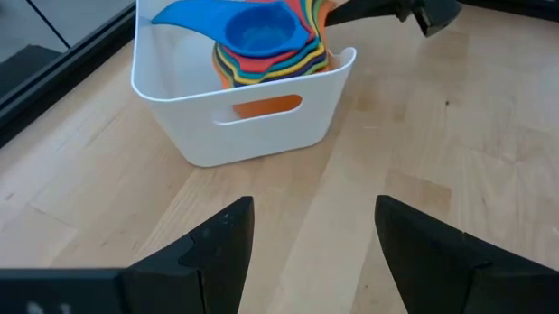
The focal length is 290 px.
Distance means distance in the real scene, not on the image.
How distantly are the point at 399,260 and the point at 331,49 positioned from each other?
271 millimetres

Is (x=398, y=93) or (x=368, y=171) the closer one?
(x=368, y=171)

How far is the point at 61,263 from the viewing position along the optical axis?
0.618ft

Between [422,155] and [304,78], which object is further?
[422,155]

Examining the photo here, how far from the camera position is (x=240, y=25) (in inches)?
8.33

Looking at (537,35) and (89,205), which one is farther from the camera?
(537,35)

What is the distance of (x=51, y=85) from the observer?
0.872 ft

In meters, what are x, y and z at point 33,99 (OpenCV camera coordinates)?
(-0.212, -0.050, 0.256)

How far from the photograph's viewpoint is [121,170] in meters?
0.228

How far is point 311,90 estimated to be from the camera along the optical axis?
0.607 feet

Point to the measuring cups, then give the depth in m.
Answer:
(265, 41), 0.208 m

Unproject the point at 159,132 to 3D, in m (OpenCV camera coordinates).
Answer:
(-0.102, -0.021, 0.250)

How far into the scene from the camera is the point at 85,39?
295 mm

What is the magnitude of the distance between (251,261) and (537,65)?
343 mm

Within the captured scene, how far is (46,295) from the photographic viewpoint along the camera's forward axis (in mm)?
36

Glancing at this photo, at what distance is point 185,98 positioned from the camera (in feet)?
0.554

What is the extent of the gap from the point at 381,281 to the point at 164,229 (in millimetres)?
147

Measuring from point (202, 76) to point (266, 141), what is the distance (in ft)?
0.385
